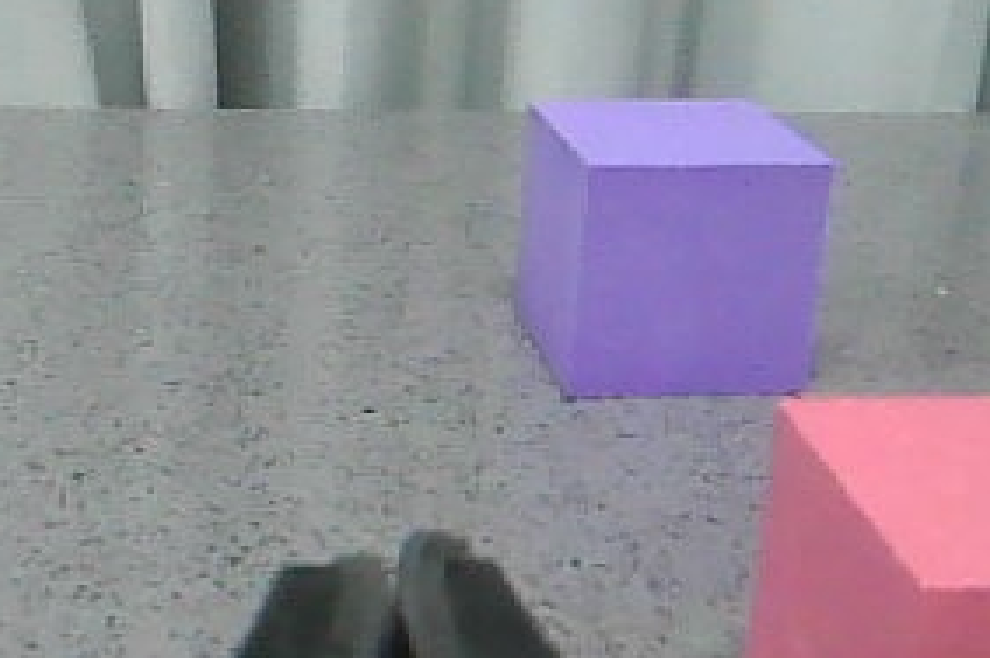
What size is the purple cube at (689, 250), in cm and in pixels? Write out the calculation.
Physical size ≈ 7.7 cm
Edges: (522, 250), (820, 250)
Size in the image = 820 - 522 = 298 px
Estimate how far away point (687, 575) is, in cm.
34.0
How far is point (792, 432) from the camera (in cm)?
27.3
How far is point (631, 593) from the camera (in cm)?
33.2
